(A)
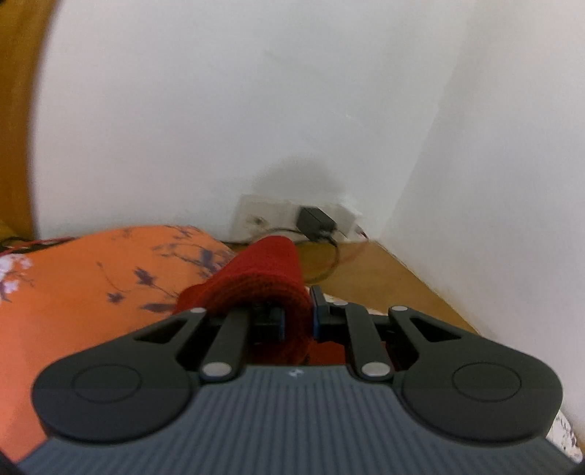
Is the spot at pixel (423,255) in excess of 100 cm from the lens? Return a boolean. False
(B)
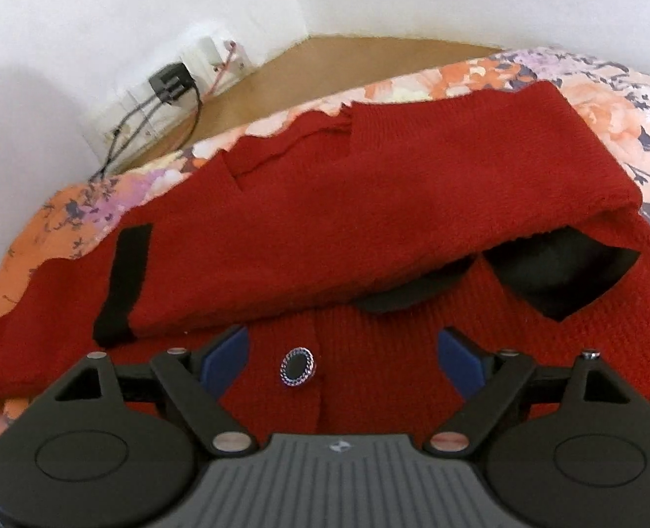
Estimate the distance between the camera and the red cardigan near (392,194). 22.4 cm.
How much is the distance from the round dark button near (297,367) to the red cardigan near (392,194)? 11.9 cm.
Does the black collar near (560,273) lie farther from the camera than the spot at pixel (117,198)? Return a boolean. False
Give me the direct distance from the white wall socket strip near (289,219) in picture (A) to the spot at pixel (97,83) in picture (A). 38.9 cm.
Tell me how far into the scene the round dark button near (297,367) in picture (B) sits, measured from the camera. 17.9 cm.
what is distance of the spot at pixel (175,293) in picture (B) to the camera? 23.6 cm.
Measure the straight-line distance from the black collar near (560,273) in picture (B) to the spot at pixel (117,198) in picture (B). 42.2 cm.
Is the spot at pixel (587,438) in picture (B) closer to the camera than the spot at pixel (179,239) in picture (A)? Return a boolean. True
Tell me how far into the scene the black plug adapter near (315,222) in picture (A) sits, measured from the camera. 46.3 cm.
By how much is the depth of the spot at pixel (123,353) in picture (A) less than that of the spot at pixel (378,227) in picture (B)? 15.2 cm.
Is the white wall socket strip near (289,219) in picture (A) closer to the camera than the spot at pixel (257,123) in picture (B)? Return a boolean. False
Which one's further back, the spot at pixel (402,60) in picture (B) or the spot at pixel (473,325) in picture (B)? The spot at pixel (402,60) in picture (B).
